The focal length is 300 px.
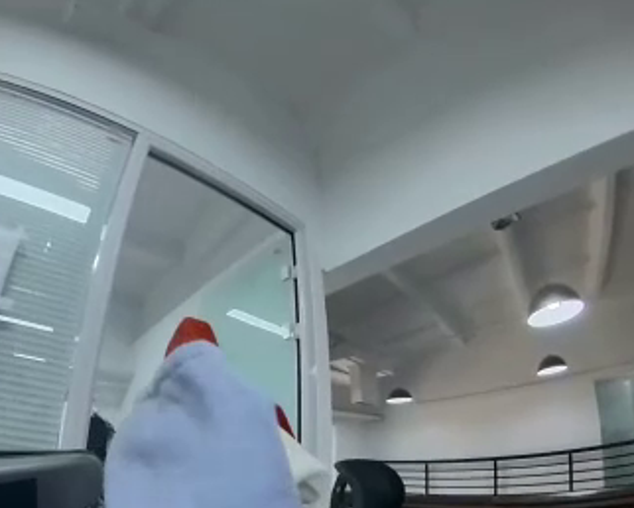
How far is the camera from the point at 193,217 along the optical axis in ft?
4.042

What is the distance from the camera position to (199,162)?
1.316m

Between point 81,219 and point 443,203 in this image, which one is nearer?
point 81,219

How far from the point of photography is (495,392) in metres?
4.893

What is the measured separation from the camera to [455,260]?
411.5cm

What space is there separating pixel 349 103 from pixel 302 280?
4.757 feet

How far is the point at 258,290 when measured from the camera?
135.9 cm

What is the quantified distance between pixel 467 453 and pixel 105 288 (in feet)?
20.321

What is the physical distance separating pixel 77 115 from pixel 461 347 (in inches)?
249.07

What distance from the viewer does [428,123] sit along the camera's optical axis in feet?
5.648

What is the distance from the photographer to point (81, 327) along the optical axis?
62.0 cm

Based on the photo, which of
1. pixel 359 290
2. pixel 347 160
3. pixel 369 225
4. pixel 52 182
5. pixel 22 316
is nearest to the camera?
pixel 22 316

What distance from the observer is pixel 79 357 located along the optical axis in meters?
0.575

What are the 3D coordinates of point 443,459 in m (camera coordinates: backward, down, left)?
(-4.762, 3.550, -2.632)

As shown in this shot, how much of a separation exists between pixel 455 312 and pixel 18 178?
560.5 cm

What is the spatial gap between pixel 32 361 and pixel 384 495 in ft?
3.221

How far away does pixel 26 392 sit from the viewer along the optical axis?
1.424 ft

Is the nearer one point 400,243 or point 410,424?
point 400,243

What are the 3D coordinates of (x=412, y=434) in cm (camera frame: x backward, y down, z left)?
(-529.5, 335.1, -208.9)

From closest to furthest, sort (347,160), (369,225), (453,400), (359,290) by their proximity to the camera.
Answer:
(369,225)
(347,160)
(359,290)
(453,400)

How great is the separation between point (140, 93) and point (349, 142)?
1.287m

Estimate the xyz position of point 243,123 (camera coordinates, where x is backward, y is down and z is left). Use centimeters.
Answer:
(-180.2, -79.9, 39.9)

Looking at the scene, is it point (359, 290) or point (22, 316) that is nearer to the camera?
point (22, 316)
